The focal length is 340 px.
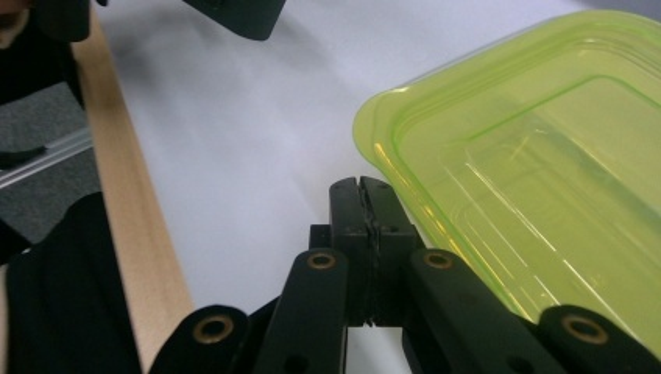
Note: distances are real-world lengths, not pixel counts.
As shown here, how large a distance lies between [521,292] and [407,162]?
73 mm

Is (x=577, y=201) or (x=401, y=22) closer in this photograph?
(x=577, y=201)

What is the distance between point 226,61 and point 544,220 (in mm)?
184

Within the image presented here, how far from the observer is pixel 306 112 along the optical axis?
178mm

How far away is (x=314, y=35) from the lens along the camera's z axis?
20.8 centimetres

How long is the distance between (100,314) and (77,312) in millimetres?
17

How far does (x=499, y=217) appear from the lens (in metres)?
0.131

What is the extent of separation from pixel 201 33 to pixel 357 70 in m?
0.109

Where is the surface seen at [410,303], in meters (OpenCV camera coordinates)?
(0.016, 0.024, 0.068)

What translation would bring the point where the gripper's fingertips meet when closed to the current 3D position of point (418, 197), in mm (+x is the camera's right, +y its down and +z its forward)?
(28, -2, 29)

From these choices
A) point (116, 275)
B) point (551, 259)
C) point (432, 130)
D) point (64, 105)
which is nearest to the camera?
point (551, 259)

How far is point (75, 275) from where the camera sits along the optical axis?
240 mm

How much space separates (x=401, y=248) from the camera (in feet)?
0.249

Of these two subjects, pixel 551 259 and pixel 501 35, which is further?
pixel 501 35

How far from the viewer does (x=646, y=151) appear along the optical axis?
14.4 cm

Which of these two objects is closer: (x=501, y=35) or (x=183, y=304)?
(x=183, y=304)

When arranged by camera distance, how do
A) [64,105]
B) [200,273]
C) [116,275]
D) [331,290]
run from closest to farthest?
1. [331,290]
2. [200,273]
3. [116,275]
4. [64,105]

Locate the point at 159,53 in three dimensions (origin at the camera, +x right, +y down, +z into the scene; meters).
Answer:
(-0.107, -0.084, 0.212)

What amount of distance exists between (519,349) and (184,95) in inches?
7.73

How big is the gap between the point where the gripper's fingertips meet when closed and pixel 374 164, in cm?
5.0

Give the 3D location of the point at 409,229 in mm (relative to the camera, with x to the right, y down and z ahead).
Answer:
(18, 10, 78)

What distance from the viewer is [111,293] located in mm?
230

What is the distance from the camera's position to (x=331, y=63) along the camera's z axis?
0.637 ft

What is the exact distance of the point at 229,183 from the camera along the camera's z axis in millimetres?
161

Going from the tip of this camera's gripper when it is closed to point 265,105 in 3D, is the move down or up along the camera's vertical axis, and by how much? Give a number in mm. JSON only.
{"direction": "up", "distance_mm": 51}

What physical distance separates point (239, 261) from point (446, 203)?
0.089 metres

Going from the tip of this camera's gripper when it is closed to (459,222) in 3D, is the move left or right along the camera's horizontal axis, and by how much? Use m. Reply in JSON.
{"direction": "right", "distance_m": 0.042}
